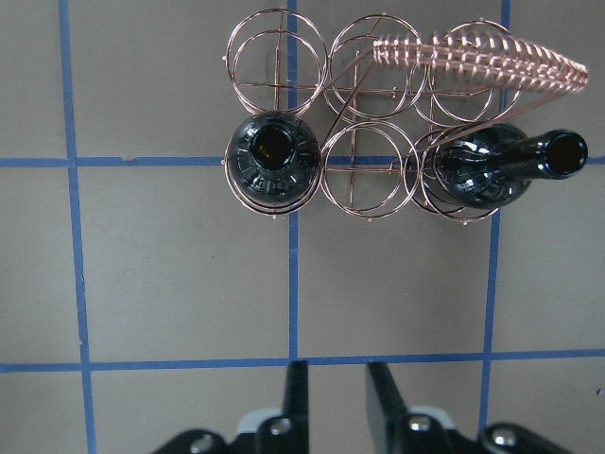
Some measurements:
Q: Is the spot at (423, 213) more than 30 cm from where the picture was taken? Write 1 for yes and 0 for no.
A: 1
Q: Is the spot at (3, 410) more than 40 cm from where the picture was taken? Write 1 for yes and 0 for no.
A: 1
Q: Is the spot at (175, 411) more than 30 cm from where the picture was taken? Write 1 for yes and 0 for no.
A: 1
